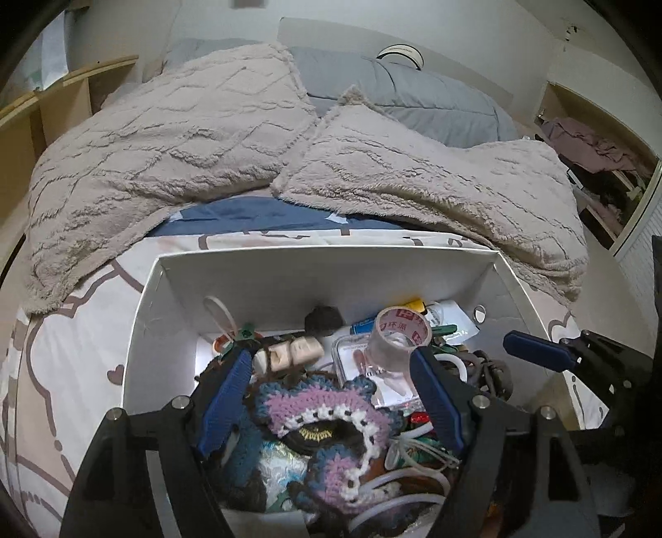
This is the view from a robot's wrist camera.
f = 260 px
Query: Can you measure pixel (384, 97) to pixel (187, 382) in inches? Digits only.
Result: 29.3
Query: In this picture, how far from the camera is pixel (187, 382) in inches? Digits only.
Result: 7.3
Query: Quick one: depth of pixel (514, 156) in inches? Digits only.
Result: 17.8
Query: What is the distance between the camera and pixel (370, 98) in inches? Digits only.
Result: 21.3
Query: quick q: pixel (149, 134) farther from cam than pixel (384, 97)? Return a boolean.
Result: False
Query: i need the depth for pixel (452, 300)
(Unit: inches) Digits only.
Result: 10.2
Query: I'd like the distance from the camera to pixel (363, 302). (Unit: inches) Digits only.
Result: 9.3
